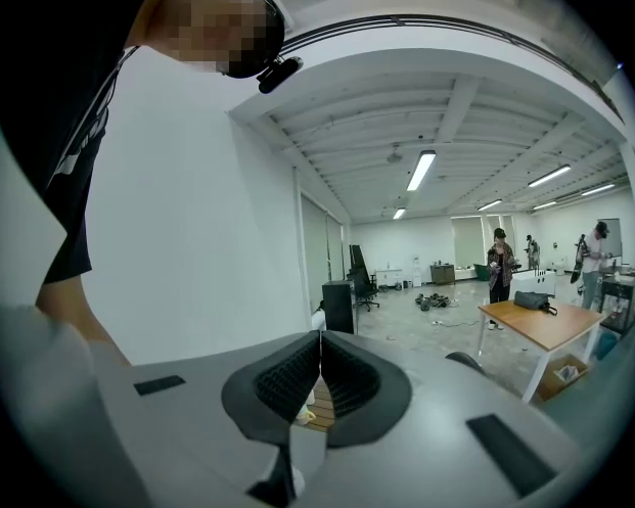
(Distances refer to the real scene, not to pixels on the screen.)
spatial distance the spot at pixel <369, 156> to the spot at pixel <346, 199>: 1.74 m.
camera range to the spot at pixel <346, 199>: 3.76 m.
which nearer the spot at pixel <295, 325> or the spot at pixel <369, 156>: The spot at pixel <295, 325>.
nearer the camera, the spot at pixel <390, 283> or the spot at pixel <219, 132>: The spot at pixel <219, 132>.
